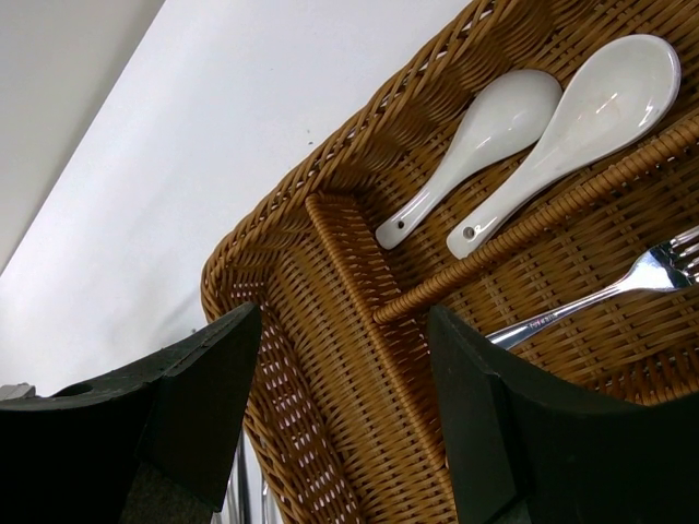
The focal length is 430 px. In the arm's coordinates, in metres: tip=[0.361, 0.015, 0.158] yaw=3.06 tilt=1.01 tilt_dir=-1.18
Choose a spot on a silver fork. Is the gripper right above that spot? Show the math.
Silver fork: pixel (668, 268)
Going straight down, the gripper lands at: (480, 289)
Offset right in the picture: about 0.092 m
Offset up in the picture: about 0.015 m
Picture right, in the arm's axes = (cos(yaw), sin(yaw)) = (cos(3.06), sin(3.06)) = (-0.997, 0.082)
Picture up, in the arm's axes = (-sin(yaw), cos(yaw)) = (-0.082, -0.997)
Move = offset right * picture right + offset up * picture up = 0.092 * (-0.997, 0.082) + 0.015 * (-0.082, -0.997) = (-0.093, -0.007) m
New position = tip + move = (0.361, 0.015) + (-0.093, -0.007) = (0.268, 0.008) m
Length of the move = sqrt((-0.093)^2 + (-0.007)^2) = 0.093 m
Lined up (within 0.02 m)? 0.093 >= 0.02, so no
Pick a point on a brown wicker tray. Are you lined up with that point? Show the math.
Brown wicker tray: pixel (343, 423)
Going straight down, the gripper lands at: (480, 289)
Offset right in the picture: about -0.102 m
Offset up in the picture: about -0.105 m
Picture right, in the arm's axes = (cos(yaw), sin(yaw)) = (cos(3.06), sin(3.06)) = (-0.997, 0.082)
Picture up, in the arm's axes = (-sin(yaw), cos(yaw)) = (-0.082, -0.997)
Move = offset right * picture right + offset up * picture up = -0.102 * (-0.997, 0.082) + (-0.105) * (-0.082, -0.997) = (0.110, 0.096) m
New position = tip + move = (0.361, 0.015) + (0.110, 0.096) = (0.471, 0.111) m
Length of the move = sqrt(0.110^2 + 0.096^2) = 0.146 m
Lined up (within 0.02 m)? 0.146 >= 0.02, so no
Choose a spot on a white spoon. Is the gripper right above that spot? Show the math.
White spoon: pixel (625, 87)
Going straight down, the gripper lands at: (480, 289)
Offset right in the picture: about 0.075 m
Offset up in the picture: about 0.095 m
Picture right, in the arm's axes = (cos(yaw), sin(yaw)) = (cos(3.06), sin(3.06)) = (-0.997, 0.082)
Picture up, in the arm's axes = (-sin(yaw), cos(yaw)) = (-0.082, -0.997)
Move = offset right * picture right + offset up * picture up = 0.075 * (-0.997, 0.082) + 0.095 * (-0.082, -0.997) = (-0.083, -0.089) m
New position = tip + move = (0.361, 0.015) + (-0.083, -0.089) = (0.278, -0.074) m
Length of the move = sqrt((-0.083)^2 + (-0.089)^2) = 0.122 m
Lined up (within 0.02 m)? 0.122 >= 0.02, so no
